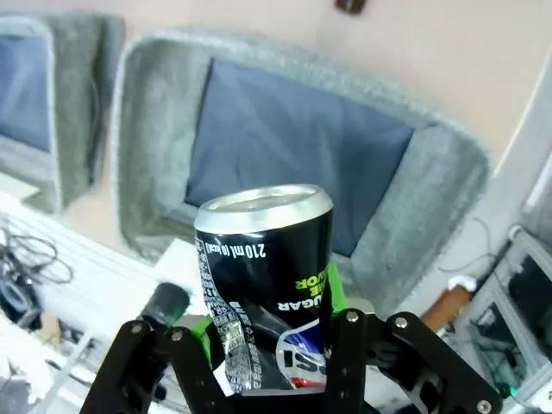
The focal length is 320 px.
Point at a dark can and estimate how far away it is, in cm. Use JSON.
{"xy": [263, 250], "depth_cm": 10.0}
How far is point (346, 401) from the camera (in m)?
0.070
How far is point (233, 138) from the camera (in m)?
0.313
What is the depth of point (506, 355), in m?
1.073
